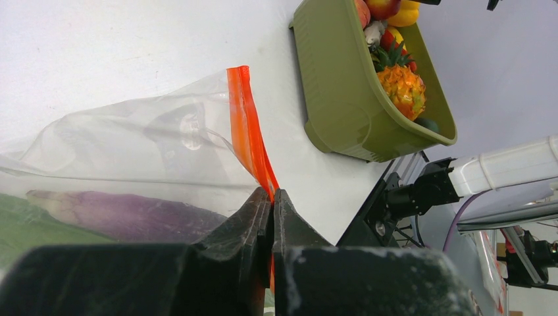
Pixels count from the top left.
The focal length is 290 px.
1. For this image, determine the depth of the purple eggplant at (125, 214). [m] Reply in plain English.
I'd estimate 0.289 m.
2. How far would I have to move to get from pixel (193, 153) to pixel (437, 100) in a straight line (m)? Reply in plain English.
approx 0.497 m
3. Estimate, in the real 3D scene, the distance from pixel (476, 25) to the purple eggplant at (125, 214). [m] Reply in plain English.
Straight line: 0.801 m.
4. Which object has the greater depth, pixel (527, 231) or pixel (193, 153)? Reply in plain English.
Looks like pixel (527, 231).
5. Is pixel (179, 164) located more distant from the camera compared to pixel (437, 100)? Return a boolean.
false
